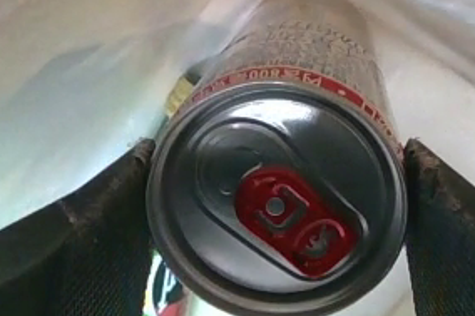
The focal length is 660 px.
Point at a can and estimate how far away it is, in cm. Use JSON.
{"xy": [276, 179], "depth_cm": 12.4}
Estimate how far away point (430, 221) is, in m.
0.114
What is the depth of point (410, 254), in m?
0.134
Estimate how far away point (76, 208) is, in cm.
10.1
